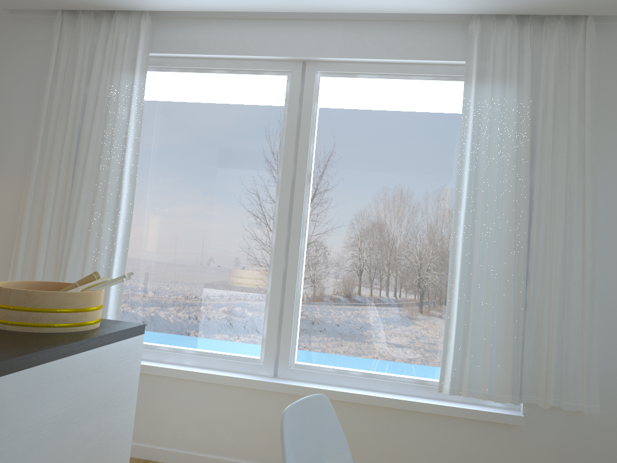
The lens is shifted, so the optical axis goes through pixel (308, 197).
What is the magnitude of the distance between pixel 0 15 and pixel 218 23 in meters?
1.57

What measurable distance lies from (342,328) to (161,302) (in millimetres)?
1137

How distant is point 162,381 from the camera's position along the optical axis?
125 inches

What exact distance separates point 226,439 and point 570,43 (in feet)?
9.70

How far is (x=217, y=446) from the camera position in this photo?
307 cm

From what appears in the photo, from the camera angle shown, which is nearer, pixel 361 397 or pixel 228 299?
pixel 361 397

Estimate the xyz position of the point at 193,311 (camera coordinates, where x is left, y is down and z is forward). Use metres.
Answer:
(0.71, 0.70, 3.28)

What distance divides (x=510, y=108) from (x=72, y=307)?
2.38 meters

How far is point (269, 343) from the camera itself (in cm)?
315

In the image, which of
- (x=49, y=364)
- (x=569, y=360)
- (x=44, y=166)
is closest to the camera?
(x=49, y=364)

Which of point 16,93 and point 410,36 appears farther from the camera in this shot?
point 16,93

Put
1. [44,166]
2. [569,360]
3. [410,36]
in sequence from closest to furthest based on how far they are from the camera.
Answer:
[569,360] < [410,36] < [44,166]

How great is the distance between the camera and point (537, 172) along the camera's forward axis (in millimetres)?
2868

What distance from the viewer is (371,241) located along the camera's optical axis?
3.15 meters

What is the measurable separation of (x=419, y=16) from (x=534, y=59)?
70cm

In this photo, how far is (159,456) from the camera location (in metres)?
3.11

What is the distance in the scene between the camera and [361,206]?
3.18m

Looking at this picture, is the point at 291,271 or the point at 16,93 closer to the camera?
the point at 291,271

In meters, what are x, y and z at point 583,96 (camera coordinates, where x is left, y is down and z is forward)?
(-1.50, -0.55, 2.90)

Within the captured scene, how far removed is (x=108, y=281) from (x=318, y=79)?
6.11 ft

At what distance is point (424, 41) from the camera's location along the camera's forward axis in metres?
3.13

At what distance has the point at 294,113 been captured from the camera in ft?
10.8

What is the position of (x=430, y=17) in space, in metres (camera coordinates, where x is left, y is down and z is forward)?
(-0.72, -1.06, 3.13)
